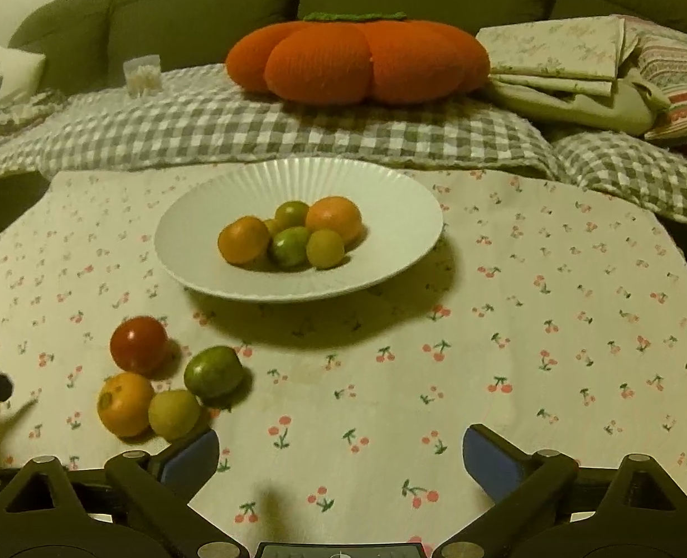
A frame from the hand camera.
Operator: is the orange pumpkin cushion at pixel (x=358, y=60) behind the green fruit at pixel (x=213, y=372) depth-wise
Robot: Yes.
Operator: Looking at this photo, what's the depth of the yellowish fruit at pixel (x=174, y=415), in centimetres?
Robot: 18.1
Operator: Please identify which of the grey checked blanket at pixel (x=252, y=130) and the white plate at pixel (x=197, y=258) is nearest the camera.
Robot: white plate
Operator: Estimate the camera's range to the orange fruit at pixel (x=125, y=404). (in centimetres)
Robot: 18.3
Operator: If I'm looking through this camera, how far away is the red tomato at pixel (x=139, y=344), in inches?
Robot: 8.5
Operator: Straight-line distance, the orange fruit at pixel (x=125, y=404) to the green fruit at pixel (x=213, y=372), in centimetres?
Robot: 5.0
